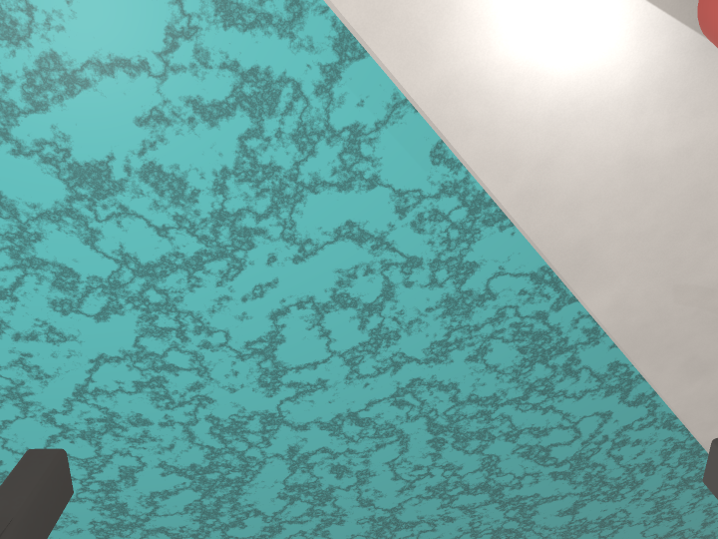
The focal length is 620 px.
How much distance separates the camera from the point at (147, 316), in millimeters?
Somewhere near 1519 mm.
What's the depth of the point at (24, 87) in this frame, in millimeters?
It's roughly 1118 mm from the lens.
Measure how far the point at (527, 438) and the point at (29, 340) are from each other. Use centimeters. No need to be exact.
The distance is about 157 cm.
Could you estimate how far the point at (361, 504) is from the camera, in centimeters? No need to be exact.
Depth: 227 cm.
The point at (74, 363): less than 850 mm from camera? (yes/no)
No
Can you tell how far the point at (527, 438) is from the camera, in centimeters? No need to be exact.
The camera is 214 cm from the point at (527, 438).
